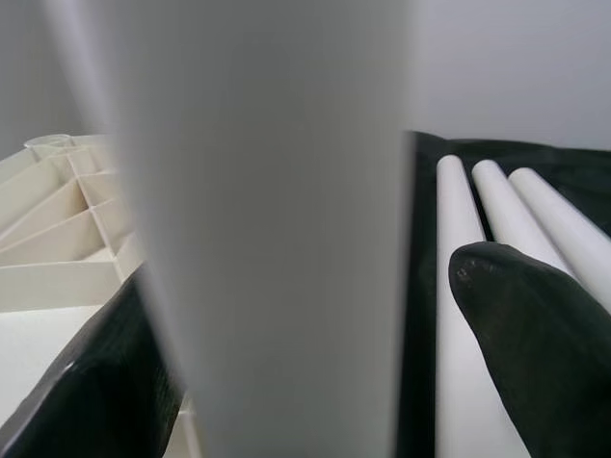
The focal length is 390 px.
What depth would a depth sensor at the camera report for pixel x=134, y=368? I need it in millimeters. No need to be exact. 63 mm
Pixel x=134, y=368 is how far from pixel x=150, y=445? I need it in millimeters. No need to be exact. 15 mm
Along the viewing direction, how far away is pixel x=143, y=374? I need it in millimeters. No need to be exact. 65 mm
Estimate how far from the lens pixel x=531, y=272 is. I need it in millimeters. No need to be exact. 73 mm
